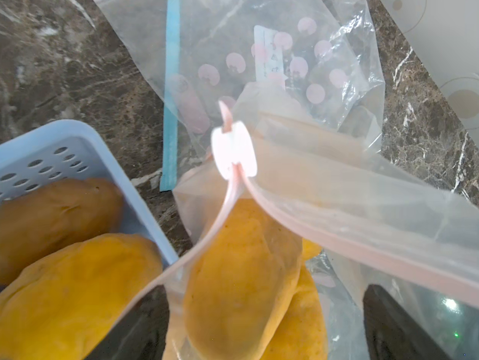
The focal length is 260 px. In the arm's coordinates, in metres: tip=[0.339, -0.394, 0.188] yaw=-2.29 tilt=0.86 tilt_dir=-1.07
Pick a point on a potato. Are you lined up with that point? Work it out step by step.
Potato: pixel (72, 209)
Where the gripper would land, going straight down: (201, 266)
Gap right in the picture ≈ -0.095 m
Gap up in the picture ≈ 0.039 m
Picture right, in the arm's axes = (cos(yaw), sin(yaw)) = (cos(-2.29), sin(-2.29)) = (-0.659, -0.752)
Picture up, in the arm's axes = (-sin(yaw), cos(yaw)) = (0.752, -0.659)
Move = gap right × picture right + gap up × picture up = -0.095 × (-0.659, -0.752) + 0.039 × (0.752, -0.659) = (0.092, 0.046) m
New position = tip + move = (0.339, -0.394) + (0.092, 0.046) = (0.431, -0.348) m
Distance to move = √(0.092² + 0.046²) = 0.103 m
Lined up (within 0.02 m)? 0.103 ≥ 0.02, so no
